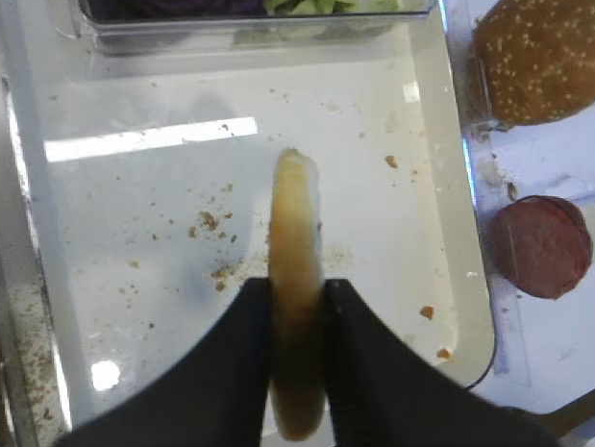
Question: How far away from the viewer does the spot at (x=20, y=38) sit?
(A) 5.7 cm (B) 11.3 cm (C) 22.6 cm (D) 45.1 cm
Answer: C

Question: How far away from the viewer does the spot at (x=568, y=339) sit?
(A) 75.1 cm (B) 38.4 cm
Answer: B

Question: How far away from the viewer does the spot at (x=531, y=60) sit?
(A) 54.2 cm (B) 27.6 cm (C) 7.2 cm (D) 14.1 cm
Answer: B

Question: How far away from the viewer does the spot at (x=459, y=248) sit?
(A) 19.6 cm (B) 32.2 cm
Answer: B

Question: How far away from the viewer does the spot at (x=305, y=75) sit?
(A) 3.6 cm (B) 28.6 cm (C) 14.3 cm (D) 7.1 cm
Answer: B

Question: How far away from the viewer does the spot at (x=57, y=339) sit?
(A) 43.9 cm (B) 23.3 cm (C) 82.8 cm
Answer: B

